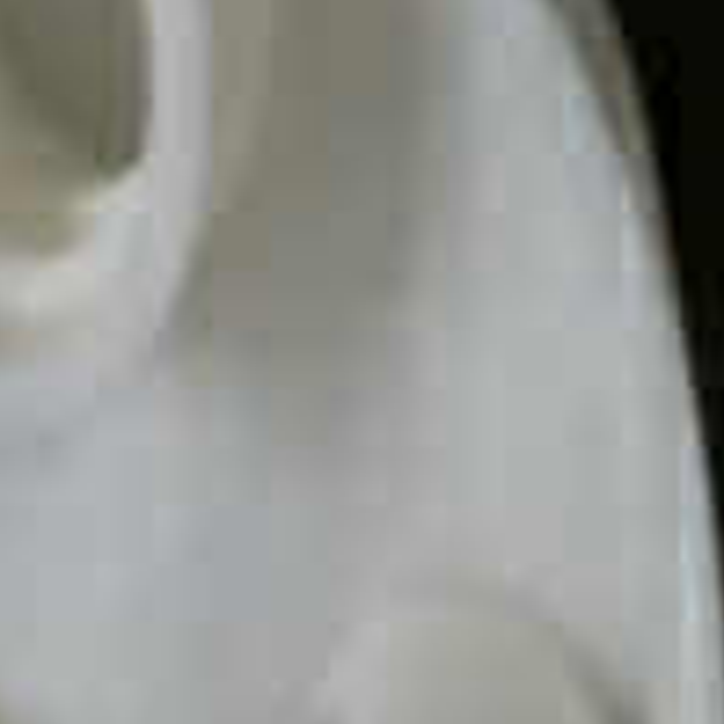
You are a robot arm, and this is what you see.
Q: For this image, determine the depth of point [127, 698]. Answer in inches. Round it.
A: 4 inches
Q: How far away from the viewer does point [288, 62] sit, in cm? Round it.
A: 10 centimeters
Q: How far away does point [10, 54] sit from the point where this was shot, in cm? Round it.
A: 11 centimeters
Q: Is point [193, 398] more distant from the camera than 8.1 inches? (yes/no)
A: No
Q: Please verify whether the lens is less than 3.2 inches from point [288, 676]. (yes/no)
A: No
